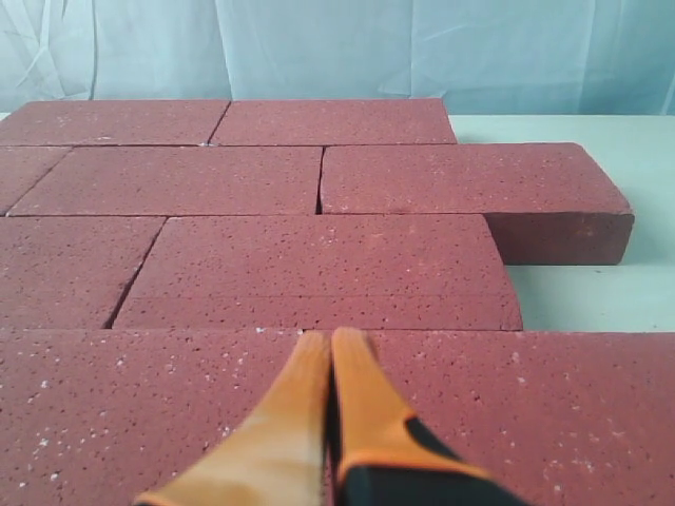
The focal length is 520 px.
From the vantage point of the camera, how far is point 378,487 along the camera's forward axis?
62 mm

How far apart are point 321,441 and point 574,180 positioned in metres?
0.404

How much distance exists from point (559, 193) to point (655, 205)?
0.143 m

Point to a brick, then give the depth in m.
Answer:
[527, 411], 0.249 m

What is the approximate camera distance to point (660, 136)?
600 millimetres

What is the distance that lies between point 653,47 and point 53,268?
2.212 feet

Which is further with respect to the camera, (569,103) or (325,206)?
(569,103)

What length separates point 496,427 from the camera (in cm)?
24.3

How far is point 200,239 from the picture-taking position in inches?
14.50

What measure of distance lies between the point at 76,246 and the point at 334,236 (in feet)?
0.594

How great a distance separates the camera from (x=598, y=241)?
15.75 inches

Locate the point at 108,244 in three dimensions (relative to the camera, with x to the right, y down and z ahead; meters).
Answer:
(-0.160, 0.009, 0.368)

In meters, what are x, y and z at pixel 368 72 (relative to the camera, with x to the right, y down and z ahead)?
(0.043, -0.206, 0.675)

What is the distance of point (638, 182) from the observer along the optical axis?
1.700 feet

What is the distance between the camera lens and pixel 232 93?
71.0 cm

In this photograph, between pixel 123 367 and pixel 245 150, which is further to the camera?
pixel 245 150

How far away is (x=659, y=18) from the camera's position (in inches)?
23.86

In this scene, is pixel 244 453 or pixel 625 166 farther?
pixel 625 166
